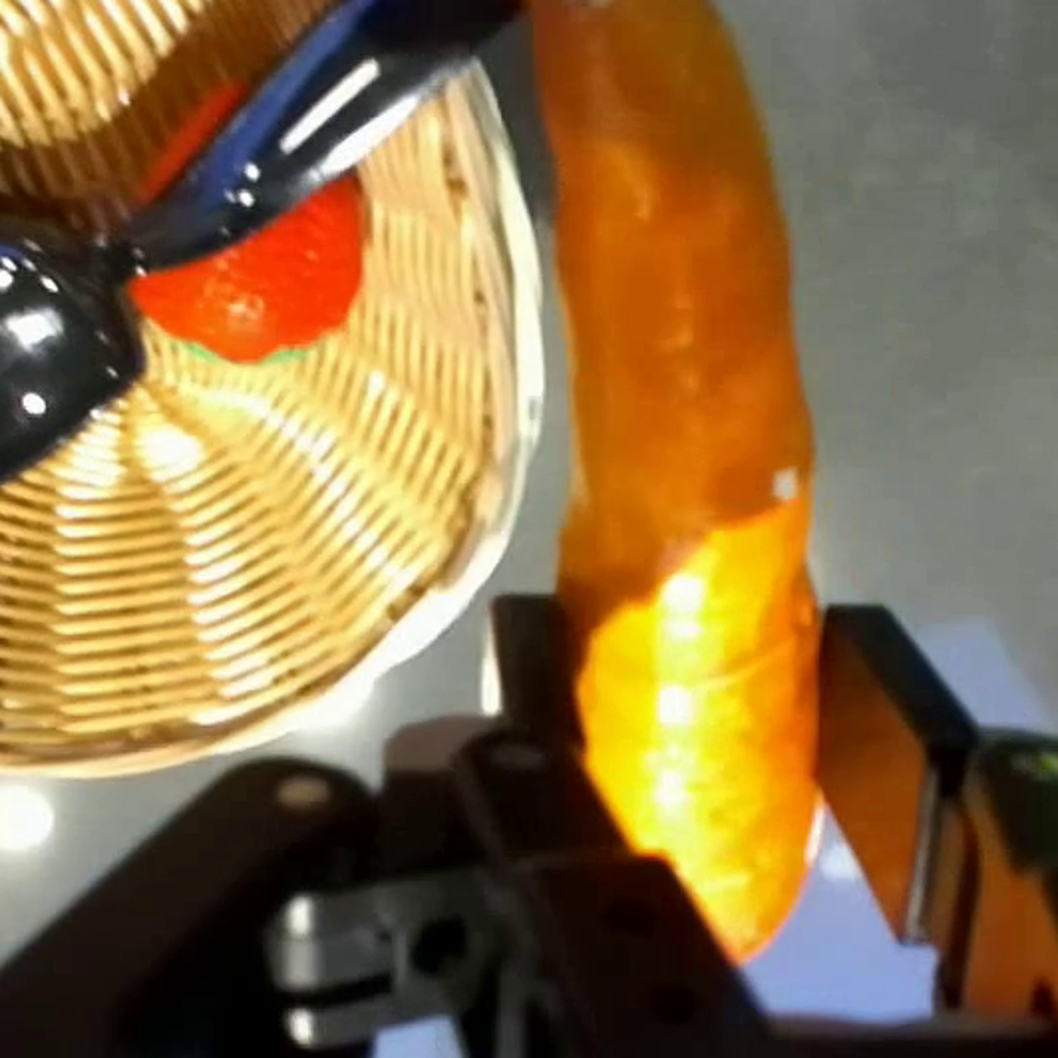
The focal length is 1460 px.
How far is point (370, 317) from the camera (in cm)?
29.5
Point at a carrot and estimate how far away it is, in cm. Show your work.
Pixel: (689, 603)
Opposite edges: (571, 409), (801, 394)
Size in pixels = sqrt((801 - 571)**2 + (409 - 394)**2) = 230 px
Real size ~ 2.4 cm
Depth = focal length * real size / size in pixels = 1460 * 2.4 / 230 = 15.2 cm
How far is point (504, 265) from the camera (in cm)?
25.5
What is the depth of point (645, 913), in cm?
9.7
